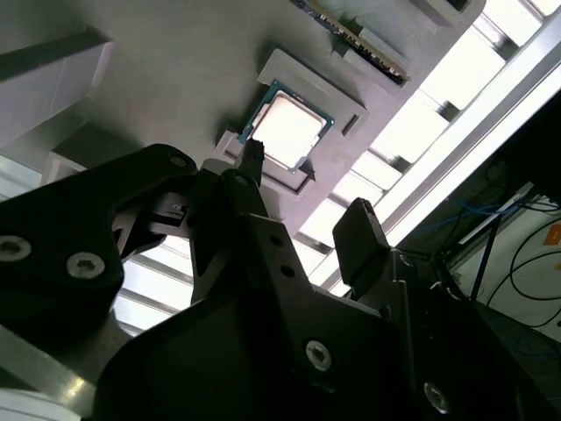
The surface at (x=171, y=288) is more remote from the camera than the surface at (x=77, y=92) by 10.7 cm.
Measured in 3D, the distance from the surface at (x=77, y=92) to the surface at (x=237, y=146) is 8.0 cm.
Between the surface at (x=527, y=364) and the surface at (x=311, y=53), the one lying at greater depth is the surface at (x=527, y=364).
The surface at (x=259, y=234) lies at roughly 8.9 cm from the camera.
In camera coordinates, the surface at (x=237, y=146) has a depth of 18.8 cm.
Straight-line distance, the surface at (x=35, y=245) to the surface at (x=259, y=234): 4.7 cm.
The estimated depth of the surface at (x=35, y=245) from the camera is 6.3 cm.
